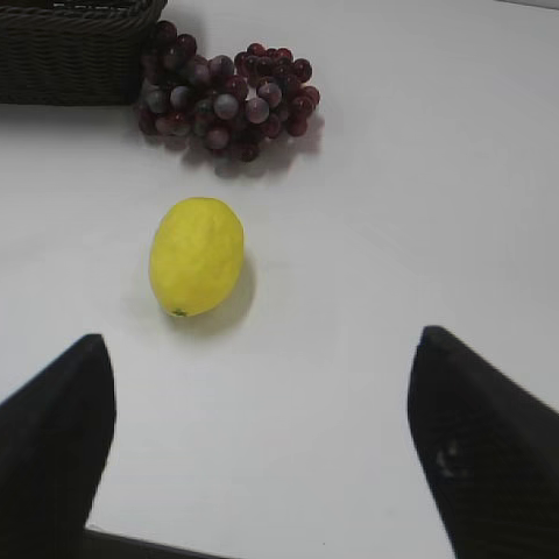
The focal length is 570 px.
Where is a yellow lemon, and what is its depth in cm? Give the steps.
Location: (196, 253)
Endpoints: (196, 198), (196, 315)
Size in the image = 315 − 198 = 117 px
Physical size ≈ 7.2 cm
Distance from the camera = focal length × physical size / size in the image = 570 × 7.2 / 117 = 35.1 cm
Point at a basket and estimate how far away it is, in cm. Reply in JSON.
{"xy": [25, 54], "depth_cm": 42.0}
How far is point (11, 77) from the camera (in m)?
0.442
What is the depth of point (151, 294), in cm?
38.4
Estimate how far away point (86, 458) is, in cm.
10.2
